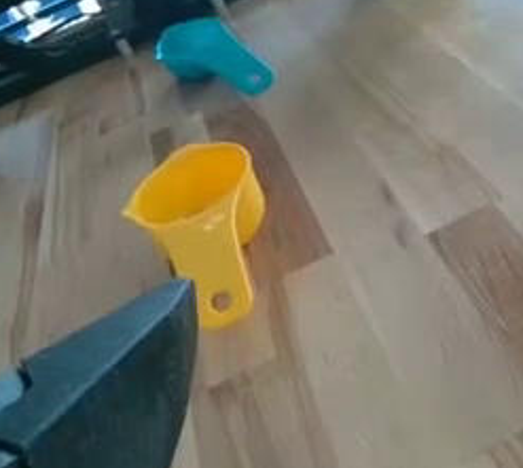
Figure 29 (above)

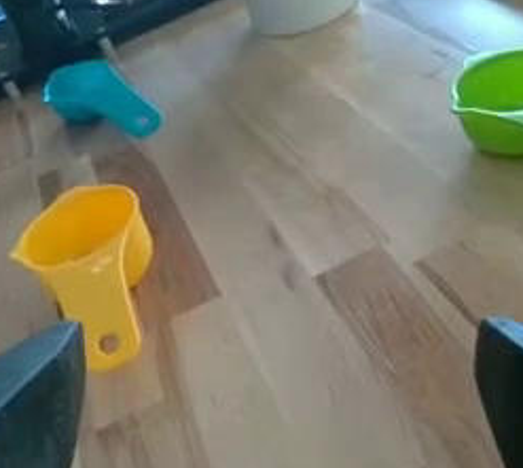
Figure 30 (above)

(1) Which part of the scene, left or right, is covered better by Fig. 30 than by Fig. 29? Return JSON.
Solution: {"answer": "right"}
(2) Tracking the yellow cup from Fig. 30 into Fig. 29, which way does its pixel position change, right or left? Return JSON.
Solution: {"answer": "right"}
